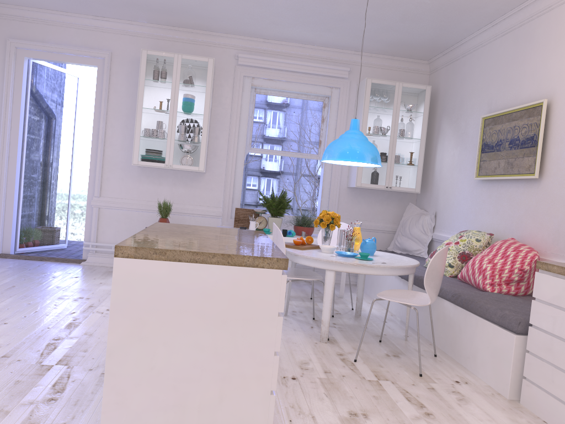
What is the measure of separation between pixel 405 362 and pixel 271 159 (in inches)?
256

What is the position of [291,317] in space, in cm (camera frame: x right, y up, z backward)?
(8, -93, -433)

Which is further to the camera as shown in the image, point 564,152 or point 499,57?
point 499,57

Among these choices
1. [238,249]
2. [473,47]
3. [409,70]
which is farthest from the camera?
[409,70]

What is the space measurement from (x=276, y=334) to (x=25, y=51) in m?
5.44

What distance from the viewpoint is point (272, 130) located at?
247 inches

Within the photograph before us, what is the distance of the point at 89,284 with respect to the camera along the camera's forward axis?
485cm

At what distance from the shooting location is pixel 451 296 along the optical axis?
143 inches

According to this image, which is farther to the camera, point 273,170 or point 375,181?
point 273,170

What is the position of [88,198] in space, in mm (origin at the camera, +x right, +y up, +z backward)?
(-2354, 164, -5939)

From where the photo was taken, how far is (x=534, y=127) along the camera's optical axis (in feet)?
13.0

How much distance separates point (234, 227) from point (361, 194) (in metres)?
1.72

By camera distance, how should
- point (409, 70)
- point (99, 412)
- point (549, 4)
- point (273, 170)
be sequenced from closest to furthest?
point (99, 412)
point (549, 4)
point (409, 70)
point (273, 170)

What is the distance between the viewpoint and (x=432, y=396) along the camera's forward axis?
2.84m

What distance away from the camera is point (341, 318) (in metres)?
4.47

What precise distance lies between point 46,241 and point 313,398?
5.12 metres

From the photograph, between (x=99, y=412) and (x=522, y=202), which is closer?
(x=99, y=412)

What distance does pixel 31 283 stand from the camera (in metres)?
4.67

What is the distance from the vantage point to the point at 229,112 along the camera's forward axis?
604 centimetres

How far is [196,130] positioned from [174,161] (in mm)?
439

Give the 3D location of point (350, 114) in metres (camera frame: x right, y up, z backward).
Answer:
(0.86, 1.24, -6.23)

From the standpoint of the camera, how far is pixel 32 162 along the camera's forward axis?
20.2 ft

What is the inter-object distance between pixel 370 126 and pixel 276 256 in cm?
426
